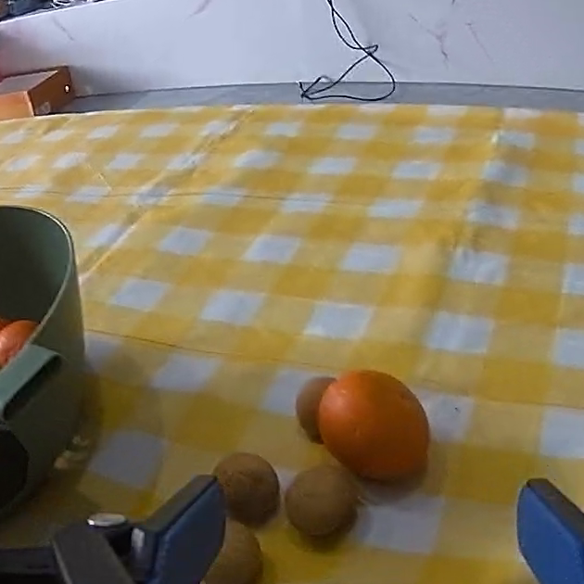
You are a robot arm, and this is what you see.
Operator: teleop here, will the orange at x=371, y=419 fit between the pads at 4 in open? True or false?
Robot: true
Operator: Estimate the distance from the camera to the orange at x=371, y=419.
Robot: approximately 10.1 in
